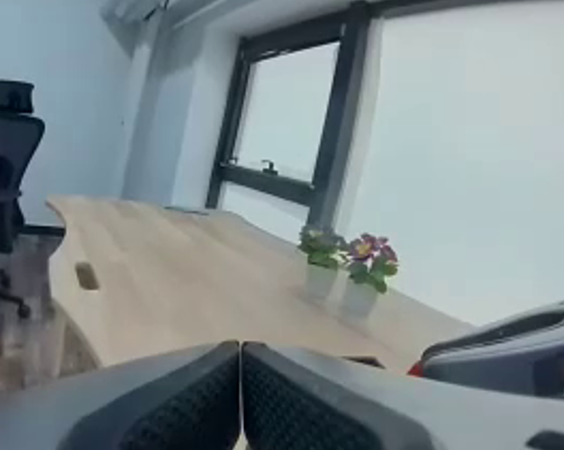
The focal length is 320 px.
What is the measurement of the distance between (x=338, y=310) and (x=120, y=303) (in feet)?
1.300

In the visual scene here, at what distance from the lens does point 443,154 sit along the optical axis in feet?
3.612

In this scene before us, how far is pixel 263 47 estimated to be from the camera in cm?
171.8

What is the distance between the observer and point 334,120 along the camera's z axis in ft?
4.348

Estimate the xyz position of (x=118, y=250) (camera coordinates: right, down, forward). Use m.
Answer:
(-0.350, 0.061, 0.642)

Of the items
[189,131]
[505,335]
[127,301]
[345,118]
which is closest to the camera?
[505,335]

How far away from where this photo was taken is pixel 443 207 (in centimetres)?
110.8

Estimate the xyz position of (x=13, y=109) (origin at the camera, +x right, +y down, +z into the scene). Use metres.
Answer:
(-1.371, -0.577, 1.250)

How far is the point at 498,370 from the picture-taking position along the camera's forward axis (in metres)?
0.142

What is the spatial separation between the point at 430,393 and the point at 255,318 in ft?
1.508

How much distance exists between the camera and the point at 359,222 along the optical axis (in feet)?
4.453

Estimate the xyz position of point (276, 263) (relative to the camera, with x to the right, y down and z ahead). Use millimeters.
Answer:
(-13, 100, 843)

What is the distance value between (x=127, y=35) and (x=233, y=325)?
2758 millimetres

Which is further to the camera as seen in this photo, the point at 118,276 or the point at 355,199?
the point at 355,199

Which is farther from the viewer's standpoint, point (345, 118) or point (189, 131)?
point (189, 131)

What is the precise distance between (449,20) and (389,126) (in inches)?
18.89

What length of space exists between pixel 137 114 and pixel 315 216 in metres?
1.597

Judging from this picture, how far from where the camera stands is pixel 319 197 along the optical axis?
4.489 feet

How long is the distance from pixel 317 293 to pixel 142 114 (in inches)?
85.95

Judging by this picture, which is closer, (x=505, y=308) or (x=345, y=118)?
(x=505, y=308)

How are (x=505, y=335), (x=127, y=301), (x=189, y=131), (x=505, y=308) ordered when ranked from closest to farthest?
(x=505, y=335), (x=127, y=301), (x=505, y=308), (x=189, y=131)

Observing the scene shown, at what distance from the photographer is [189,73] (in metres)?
1.808

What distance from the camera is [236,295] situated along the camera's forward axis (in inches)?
23.00
